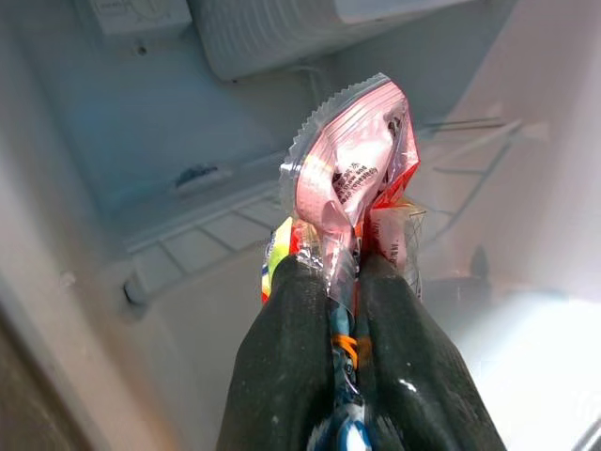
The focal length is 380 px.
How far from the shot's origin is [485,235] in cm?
40.8

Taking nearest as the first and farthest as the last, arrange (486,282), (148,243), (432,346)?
1. (432,346)
2. (148,243)
3. (486,282)

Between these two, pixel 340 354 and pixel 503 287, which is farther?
pixel 503 287

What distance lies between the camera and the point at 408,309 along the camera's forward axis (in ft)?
0.224

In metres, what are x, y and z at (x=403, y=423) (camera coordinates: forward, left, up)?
(0.058, -0.015, -0.030)

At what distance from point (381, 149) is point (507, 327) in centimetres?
34.5

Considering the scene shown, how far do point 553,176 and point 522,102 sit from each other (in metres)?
0.069

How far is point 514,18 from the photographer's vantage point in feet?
0.998

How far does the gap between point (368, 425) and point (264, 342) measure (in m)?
0.023

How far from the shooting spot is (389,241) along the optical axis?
88mm

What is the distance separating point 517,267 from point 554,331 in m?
0.073

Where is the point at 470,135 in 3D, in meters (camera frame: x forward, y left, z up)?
(0.363, -0.159, 0.085)

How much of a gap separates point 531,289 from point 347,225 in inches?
14.99

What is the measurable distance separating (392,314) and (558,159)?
0.329 metres

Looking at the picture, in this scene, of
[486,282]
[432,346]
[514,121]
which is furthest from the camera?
[486,282]

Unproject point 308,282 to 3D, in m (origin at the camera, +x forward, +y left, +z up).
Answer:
(0.074, -0.001, -0.011)

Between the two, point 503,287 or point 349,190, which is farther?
point 503,287

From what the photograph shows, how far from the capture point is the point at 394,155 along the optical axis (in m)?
0.087

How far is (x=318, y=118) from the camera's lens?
0.081m

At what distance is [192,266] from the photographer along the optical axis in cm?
21.7

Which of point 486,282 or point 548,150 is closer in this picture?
point 548,150

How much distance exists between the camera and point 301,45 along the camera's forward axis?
28.1 cm

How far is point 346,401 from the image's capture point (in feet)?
0.223
